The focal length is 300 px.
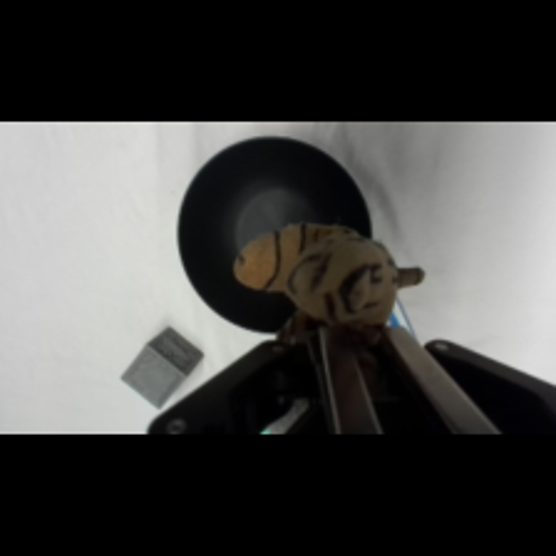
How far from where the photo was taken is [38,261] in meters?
0.368

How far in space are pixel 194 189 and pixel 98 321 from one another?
0.744ft

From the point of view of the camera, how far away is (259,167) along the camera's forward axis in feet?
0.954

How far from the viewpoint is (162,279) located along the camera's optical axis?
1.154 feet

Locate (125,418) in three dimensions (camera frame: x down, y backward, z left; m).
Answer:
(0.182, -0.398, 0.204)

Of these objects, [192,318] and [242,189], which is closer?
[242,189]

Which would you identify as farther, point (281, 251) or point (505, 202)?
point (505, 202)

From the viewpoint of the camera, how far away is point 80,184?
34.2cm

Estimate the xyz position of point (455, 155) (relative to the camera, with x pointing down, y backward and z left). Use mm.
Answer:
(-122, -287, -169)

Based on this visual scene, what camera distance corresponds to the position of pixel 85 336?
38.1 centimetres

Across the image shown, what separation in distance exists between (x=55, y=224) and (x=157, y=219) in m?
0.129

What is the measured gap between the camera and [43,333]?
38.8 cm

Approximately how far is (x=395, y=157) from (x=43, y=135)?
1.255 feet

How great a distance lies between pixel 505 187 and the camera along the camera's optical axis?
28.7 centimetres

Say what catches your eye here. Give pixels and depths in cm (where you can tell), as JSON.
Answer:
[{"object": "tiger", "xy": [326, 274]}, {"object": "black bowl", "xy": [237, 224], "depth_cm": 32.2}]

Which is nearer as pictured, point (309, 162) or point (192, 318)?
point (309, 162)

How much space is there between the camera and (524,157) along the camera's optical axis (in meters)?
0.280

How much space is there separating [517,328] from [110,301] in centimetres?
45.7
